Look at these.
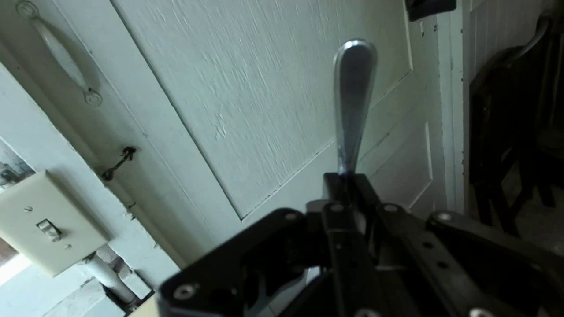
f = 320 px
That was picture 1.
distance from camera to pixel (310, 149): 663 millimeters
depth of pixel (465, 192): 1153 millimeters
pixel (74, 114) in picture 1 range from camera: 387 millimeters
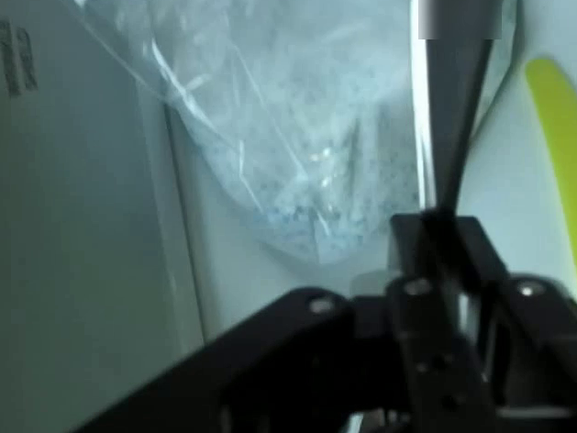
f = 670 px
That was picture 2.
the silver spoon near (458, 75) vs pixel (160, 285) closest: the silver spoon near (458, 75)
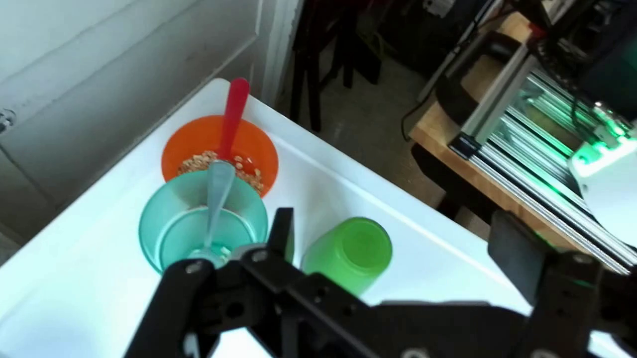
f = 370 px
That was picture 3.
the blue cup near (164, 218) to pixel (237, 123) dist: 186 millimeters
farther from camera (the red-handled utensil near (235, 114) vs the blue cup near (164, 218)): the red-handled utensil
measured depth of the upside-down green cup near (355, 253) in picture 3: 312 millimeters
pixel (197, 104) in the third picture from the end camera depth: 480 millimeters
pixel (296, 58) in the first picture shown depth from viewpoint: 578 millimeters
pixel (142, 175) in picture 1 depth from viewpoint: 455 millimeters
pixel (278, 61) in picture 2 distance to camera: 258 millimeters
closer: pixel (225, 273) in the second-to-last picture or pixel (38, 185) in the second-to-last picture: pixel (38, 185) in the second-to-last picture
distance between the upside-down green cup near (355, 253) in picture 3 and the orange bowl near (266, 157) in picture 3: 159 millimeters
